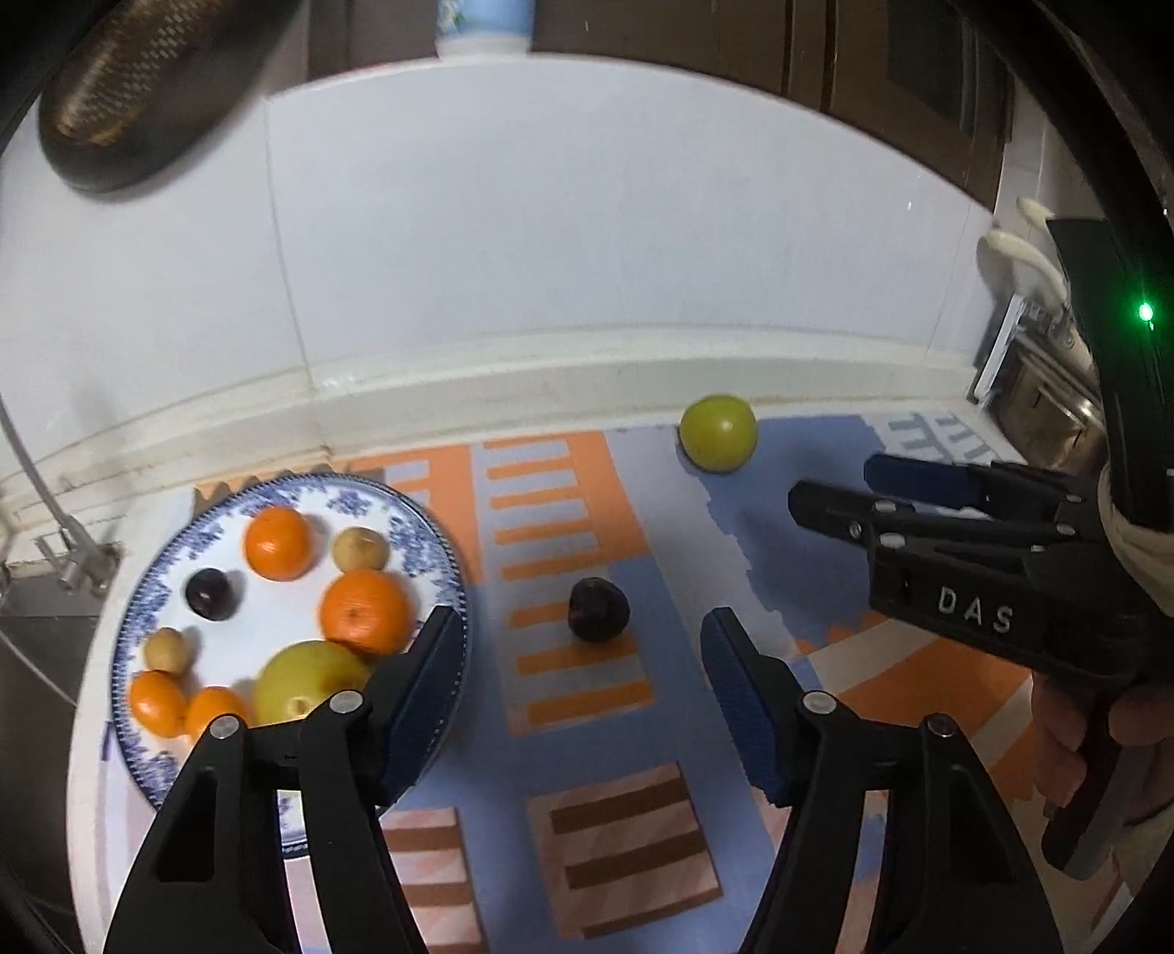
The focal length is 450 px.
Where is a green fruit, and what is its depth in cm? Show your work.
Pixel: (717, 434)
Edge pixels: (717, 394), (717, 474)
Apparent size = 474 - 394 = 80 px
Real size ≈ 4.9 cm
Distance = focal length × real size / apparent size = 450 × 4.9 / 80 = 27.6 cm
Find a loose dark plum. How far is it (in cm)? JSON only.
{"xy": [599, 610], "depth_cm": 18.3}
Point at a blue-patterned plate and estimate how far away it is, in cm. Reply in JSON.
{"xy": [434, 544], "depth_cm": 21.4}
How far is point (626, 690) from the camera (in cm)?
17.7
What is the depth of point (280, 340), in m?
0.23
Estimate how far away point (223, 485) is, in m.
0.24
